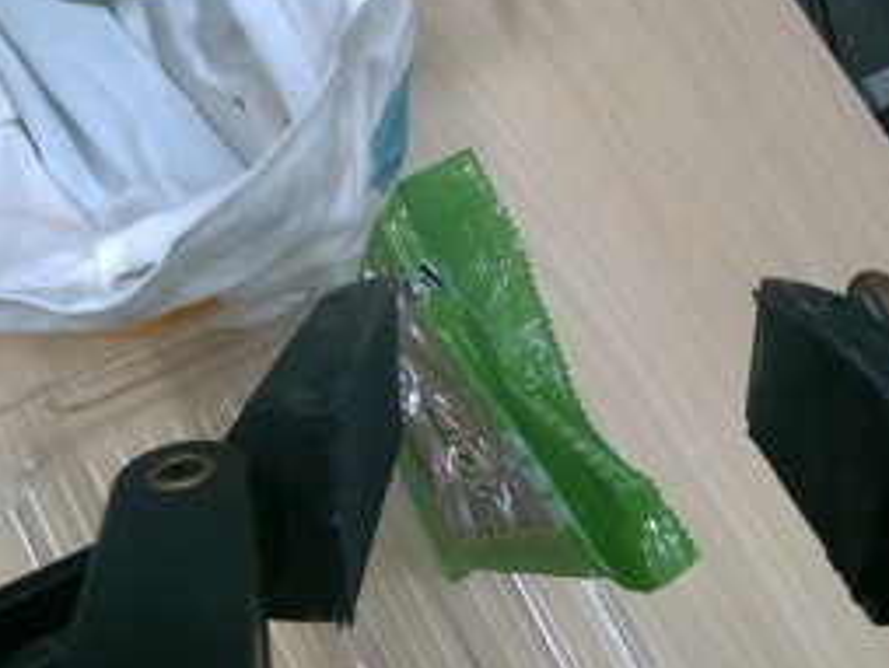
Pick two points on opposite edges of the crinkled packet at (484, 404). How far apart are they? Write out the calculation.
Physical size ≈ 10.3 cm
Edge pixels: (379, 218), (580, 574)
Size in pixels = √((580 - 379)² + (574 - 218)²) = 409 px
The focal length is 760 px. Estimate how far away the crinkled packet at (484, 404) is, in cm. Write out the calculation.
Distance = focal length · physical size / size in pixels = 760 · 10.3 / 409 = 19.1 cm
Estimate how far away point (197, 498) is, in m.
0.063
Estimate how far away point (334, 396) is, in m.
0.070
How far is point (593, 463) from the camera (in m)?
0.177
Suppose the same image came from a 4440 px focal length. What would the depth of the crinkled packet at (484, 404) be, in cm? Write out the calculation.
Distance = focal length · physical size / size in pixels = 4440 · 10.3 / 409 = 111.8 cm
